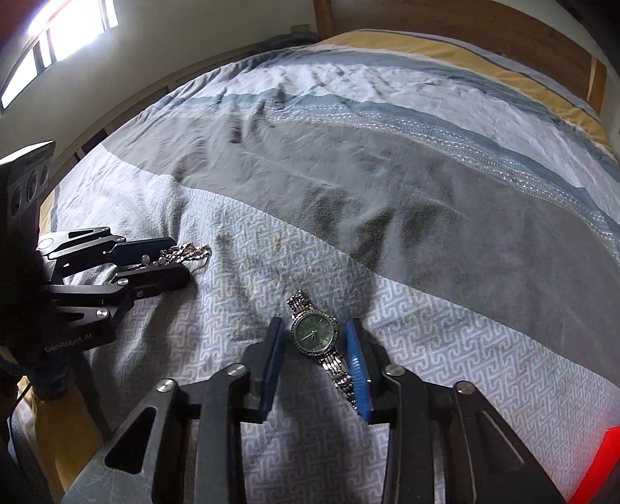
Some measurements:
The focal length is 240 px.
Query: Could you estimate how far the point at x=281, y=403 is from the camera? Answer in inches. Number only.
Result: 3.7
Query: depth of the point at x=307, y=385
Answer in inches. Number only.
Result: 3.8
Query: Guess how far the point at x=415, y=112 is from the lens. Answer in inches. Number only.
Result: 9.8
